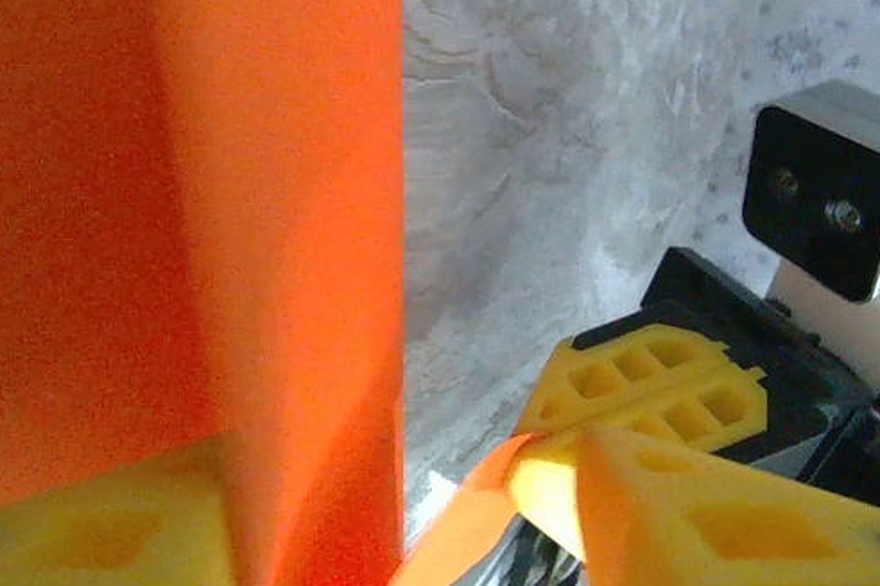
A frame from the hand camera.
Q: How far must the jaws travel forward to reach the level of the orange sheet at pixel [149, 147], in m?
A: about 0.016 meters
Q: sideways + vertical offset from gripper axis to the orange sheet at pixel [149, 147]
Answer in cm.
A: left by 3.6 centimeters; up by 3.9 centimeters
